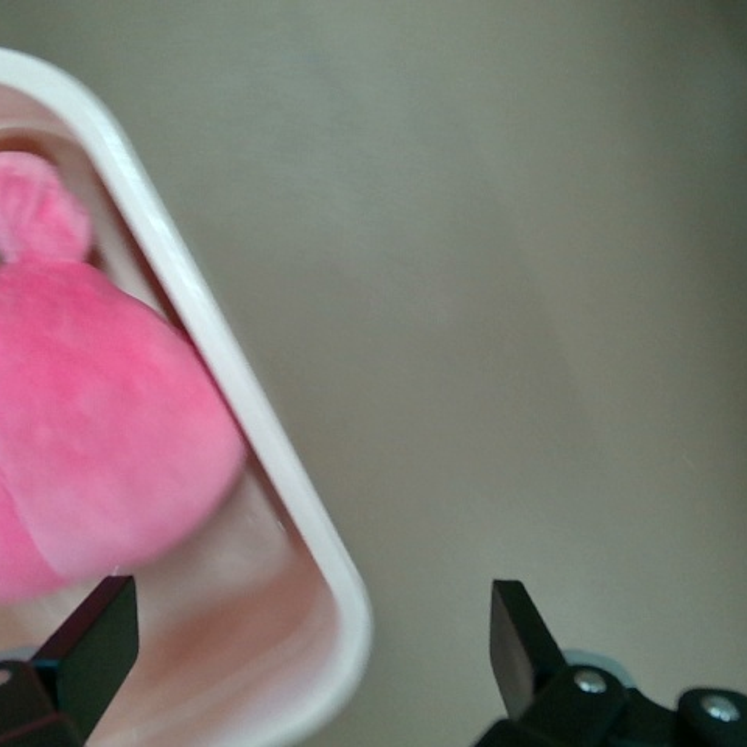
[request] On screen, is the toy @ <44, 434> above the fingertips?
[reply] yes
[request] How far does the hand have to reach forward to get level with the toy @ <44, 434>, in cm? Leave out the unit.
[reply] 9.9
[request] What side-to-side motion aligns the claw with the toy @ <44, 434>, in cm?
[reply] left 12.4
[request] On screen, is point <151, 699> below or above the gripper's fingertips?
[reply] below
